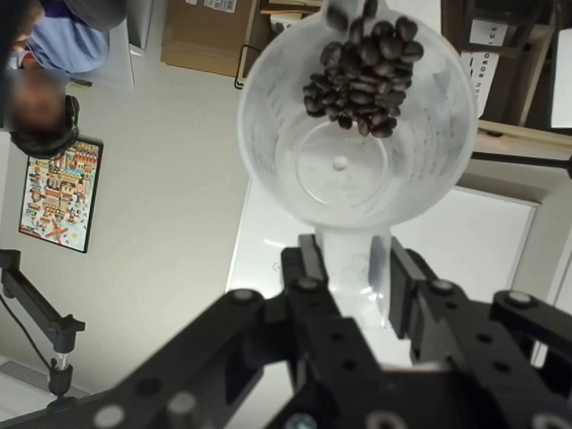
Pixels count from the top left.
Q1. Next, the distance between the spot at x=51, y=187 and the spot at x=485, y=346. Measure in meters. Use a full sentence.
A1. From the spot at x=51, y=187 to the spot at x=485, y=346 it is 2.879 m.

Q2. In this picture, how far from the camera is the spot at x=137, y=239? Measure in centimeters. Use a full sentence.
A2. The spot at x=137, y=239 lies at roughly 256.3 cm from the camera.

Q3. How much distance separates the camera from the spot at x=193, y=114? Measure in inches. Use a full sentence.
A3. The range from the camera to the spot at x=193, y=114 is 95.6 in.

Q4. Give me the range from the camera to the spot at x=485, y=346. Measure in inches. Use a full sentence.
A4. The estimated depth of the spot at x=485, y=346 from the camera is 3.8 in.

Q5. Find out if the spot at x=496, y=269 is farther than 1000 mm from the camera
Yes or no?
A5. Yes.

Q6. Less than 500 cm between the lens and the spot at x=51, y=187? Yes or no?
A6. Yes.

